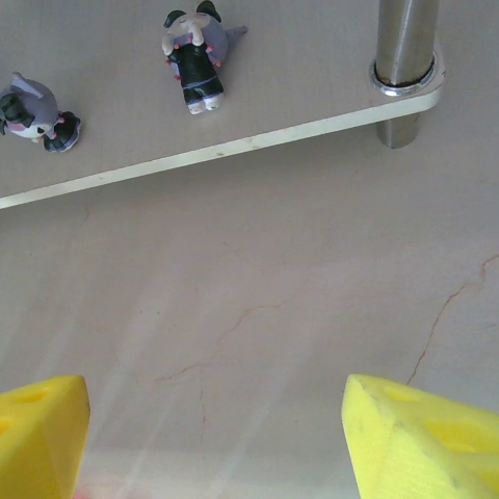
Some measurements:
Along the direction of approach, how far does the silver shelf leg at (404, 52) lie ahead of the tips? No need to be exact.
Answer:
Roughly 14 cm ahead of the tips.
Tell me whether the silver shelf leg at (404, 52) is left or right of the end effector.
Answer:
Pretty sure it's right.
